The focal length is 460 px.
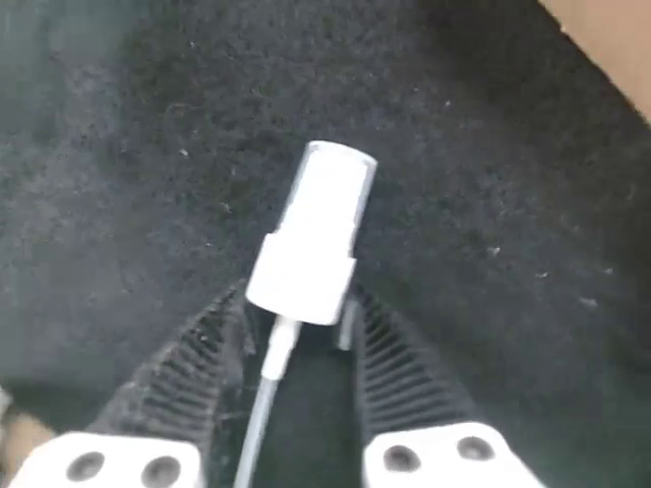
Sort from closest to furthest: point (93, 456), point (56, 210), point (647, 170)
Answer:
point (93, 456), point (647, 170), point (56, 210)

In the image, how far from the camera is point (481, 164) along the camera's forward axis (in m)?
0.13

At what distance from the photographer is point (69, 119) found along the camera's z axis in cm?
14.6

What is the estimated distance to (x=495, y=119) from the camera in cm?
12.8

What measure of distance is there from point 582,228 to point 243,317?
92 millimetres

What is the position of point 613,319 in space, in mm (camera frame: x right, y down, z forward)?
(78, 21, 122)

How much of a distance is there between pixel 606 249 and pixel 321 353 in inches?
3.23

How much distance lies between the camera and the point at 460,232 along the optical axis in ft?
0.42

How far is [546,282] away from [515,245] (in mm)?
13

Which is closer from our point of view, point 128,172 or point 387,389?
point 387,389

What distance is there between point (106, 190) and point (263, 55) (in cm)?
6.4

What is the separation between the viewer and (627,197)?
0.402ft

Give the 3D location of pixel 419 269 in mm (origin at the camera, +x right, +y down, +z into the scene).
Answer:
(28, 9, 130)

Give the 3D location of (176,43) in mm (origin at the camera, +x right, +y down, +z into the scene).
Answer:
(-43, -60, 142)

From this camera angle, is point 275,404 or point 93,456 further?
point 275,404

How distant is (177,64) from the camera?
0.14 meters

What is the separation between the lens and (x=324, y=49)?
0.14 meters

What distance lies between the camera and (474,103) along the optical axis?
5.07 inches

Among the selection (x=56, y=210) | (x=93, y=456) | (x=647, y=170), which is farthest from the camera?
(x=56, y=210)

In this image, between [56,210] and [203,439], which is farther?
[56,210]

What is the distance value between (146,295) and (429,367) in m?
0.09

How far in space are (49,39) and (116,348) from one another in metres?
0.10

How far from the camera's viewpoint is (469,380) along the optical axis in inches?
5.02
